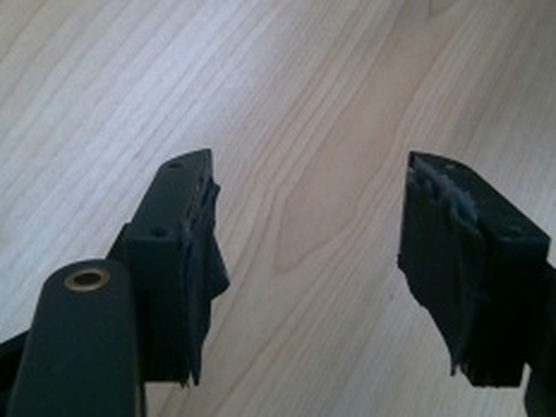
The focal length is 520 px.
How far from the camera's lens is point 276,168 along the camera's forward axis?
0.580ft

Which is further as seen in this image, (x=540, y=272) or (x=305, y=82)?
(x=305, y=82)

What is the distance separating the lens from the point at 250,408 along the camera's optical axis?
153 millimetres

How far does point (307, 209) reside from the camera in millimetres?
175

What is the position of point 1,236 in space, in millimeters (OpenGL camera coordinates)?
(-81, -8, -148)

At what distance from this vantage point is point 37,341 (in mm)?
60

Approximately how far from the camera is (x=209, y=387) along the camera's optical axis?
152mm

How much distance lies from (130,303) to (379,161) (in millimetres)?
136

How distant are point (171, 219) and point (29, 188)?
94 millimetres

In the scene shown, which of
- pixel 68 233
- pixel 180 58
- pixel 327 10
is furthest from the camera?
pixel 327 10

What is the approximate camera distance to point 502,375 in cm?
8.1

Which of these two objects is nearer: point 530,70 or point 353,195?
point 353,195

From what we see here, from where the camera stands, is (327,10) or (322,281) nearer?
(322,281)

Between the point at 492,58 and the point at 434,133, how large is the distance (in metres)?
0.048

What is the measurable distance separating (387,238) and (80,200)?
10.1 centimetres

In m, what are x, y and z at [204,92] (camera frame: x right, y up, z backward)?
(-0.025, 0.040, -0.178)

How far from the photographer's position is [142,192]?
6.39 inches

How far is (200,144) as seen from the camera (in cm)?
17.2

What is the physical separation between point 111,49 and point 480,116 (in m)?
0.142

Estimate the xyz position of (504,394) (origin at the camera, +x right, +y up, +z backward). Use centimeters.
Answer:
(7.4, -6.1, -17.6)

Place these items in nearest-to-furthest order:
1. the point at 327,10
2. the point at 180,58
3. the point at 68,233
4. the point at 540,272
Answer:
the point at 540,272 → the point at 68,233 → the point at 180,58 → the point at 327,10

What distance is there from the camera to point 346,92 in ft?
0.631

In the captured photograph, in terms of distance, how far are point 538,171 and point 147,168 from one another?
149mm
